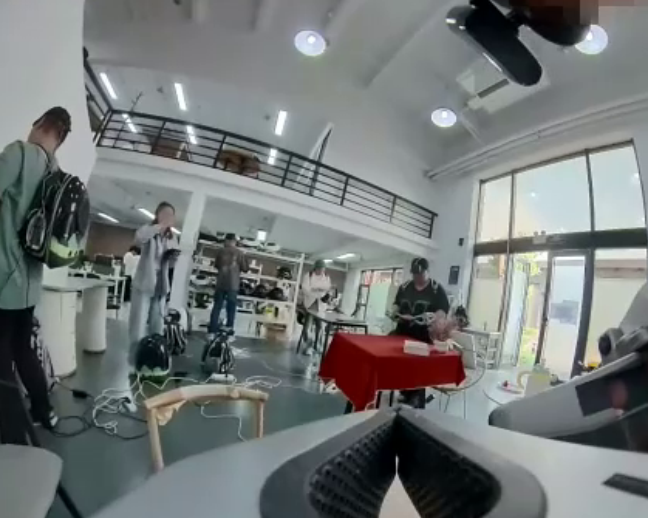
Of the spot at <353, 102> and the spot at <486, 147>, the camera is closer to the spot at <486, 147>.
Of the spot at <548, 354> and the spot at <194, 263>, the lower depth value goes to the spot at <548, 354>.
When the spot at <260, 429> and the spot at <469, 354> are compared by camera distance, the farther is the spot at <469, 354>.
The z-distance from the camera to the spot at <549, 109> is 9 ft.
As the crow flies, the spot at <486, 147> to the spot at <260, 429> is 19 ft.
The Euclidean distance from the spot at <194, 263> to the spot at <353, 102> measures 16 ft.
